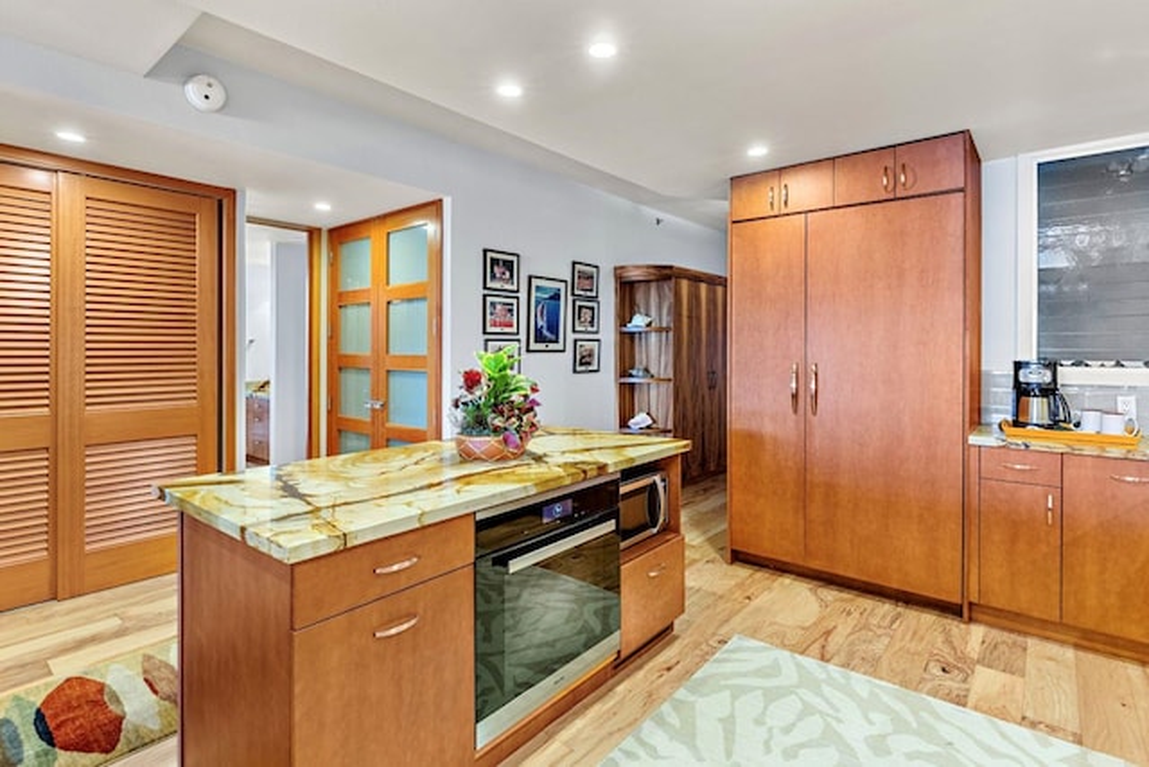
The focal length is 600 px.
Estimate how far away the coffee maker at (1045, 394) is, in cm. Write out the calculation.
Opposite edges: (1042, 359), (1043, 428)
True size ~ 33.5 cm
Size in pixels = sqrt((1043 - 1042)**2 + (428 - 359)**2) = 69 px
Depth = focal length * true size / size in pixels = 600 * 33.5 / 69 = 291.3 cm
